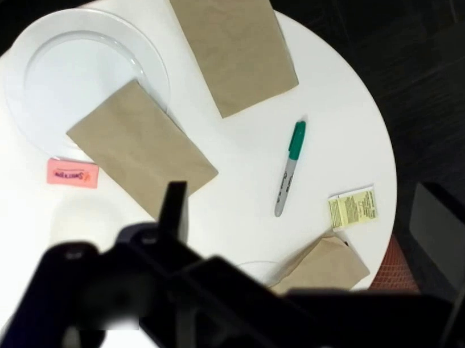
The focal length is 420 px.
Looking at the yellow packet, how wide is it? 6.5 centimeters
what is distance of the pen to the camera 52.8 centimeters
